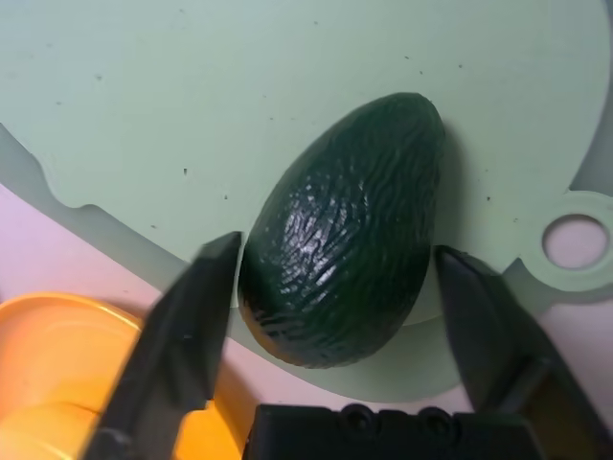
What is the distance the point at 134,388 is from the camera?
67 millimetres

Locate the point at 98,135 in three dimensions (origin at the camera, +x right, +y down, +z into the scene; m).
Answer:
(-0.107, -0.049, 0.193)

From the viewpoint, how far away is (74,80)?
0.193m

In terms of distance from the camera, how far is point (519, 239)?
0.134 m

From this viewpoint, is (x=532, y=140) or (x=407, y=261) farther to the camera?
(x=532, y=140)

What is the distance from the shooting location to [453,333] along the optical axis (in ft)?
0.356

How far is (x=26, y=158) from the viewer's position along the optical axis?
21.3 cm

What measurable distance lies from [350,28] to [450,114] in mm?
50

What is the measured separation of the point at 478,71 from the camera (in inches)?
5.15

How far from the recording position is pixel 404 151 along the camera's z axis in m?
0.100

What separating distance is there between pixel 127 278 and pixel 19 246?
0.083 m

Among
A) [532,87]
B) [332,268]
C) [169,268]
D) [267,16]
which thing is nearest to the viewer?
[332,268]

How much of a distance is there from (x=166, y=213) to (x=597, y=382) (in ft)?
0.631

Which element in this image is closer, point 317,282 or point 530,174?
point 317,282

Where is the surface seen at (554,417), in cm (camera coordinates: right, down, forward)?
(4.8, 3.6, 7.2)

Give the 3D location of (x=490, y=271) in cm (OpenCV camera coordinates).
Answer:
(4.9, 1.1, 10.1)

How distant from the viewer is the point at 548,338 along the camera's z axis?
0.262 feet

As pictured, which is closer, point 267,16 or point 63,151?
point 267,16

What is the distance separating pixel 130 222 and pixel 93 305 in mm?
46

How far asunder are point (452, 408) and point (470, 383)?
0.230 feet

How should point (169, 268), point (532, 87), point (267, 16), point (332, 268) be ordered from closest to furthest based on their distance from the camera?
point (332, 268), point (532, 87), point (267, 16), point (169, 268)

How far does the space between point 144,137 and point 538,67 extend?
16.7 cm

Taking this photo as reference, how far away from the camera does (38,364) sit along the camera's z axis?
0.744 ft
